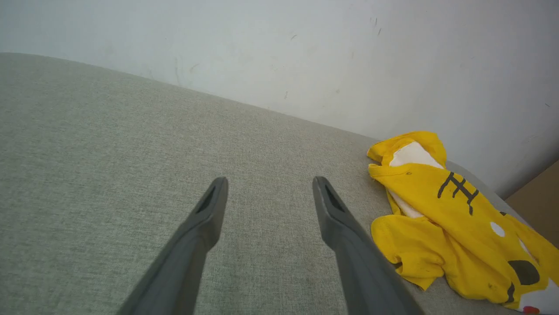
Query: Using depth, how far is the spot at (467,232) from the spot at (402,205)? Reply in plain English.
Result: Taking depth into account, the spot at (467,232) and the spot at (402,205) are 0.064 metres apart.
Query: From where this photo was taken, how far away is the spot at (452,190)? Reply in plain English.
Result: In camera coordinates, the spot at (452,190) has a depth of 0.245 metres.
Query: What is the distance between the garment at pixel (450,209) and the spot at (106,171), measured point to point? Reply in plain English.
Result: The Euclidean distance from the garment at pixel (450,209) to the spot at (106,171) measures 0.338 metres.
